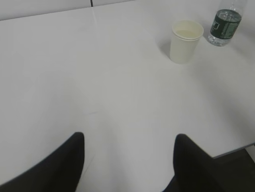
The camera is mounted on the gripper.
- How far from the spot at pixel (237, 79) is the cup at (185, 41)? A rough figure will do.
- 15 cm
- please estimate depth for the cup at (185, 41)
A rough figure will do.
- 43 cm
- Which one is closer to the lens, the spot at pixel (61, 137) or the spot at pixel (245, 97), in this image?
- the spot at pixel (61, 137)
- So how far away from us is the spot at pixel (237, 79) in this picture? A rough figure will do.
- 46 cm
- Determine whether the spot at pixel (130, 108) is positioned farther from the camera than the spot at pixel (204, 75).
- no
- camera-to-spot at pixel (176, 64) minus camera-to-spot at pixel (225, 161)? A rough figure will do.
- 15 cm
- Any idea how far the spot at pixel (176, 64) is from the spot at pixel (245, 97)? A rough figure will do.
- 17 cm
